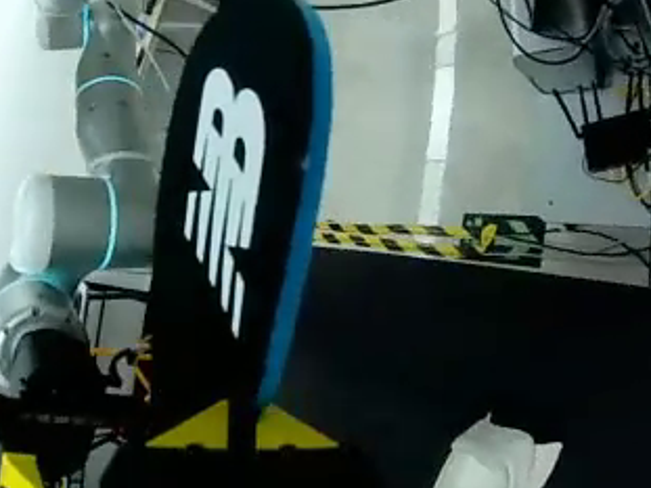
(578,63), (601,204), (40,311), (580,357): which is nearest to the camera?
(40,311)

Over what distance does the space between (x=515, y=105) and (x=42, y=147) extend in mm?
2866

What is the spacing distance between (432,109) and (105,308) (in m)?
2.689

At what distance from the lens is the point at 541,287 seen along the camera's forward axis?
0.414m

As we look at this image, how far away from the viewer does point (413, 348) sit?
0.525 meters

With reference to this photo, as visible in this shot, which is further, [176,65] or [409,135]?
[176,65]

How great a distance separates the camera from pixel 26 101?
2435mm

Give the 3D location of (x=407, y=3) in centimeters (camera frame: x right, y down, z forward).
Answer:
(41.6, -107.7, 177.4)

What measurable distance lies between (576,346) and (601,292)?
0.056m

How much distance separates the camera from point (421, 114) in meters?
1.629

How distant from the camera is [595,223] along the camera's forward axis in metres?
0.963

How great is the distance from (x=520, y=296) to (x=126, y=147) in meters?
0.448

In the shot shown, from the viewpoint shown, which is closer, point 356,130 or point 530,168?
point 530,168

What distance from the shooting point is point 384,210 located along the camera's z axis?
5.552ft

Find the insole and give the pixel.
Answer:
[233, 191]

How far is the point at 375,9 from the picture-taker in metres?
1.934

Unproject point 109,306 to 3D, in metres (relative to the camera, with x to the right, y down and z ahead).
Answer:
(-1.611, 0.482, 3.022)

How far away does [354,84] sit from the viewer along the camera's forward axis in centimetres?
197.9
